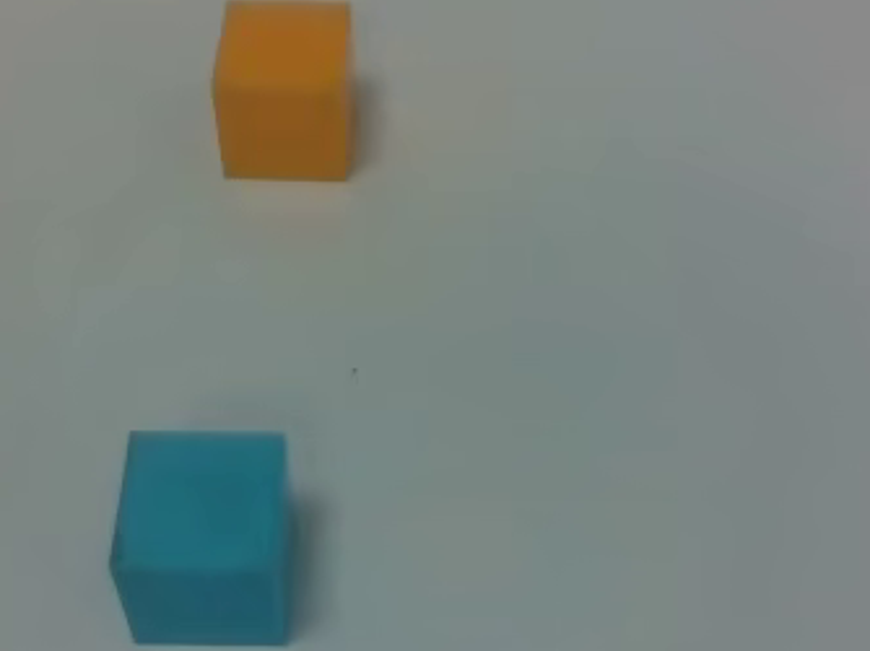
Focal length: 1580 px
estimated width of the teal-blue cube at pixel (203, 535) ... 0.042m
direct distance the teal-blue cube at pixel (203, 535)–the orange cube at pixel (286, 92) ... 0.161m
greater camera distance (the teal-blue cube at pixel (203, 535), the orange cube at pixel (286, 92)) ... the orange cube
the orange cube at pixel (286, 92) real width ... 0.042m
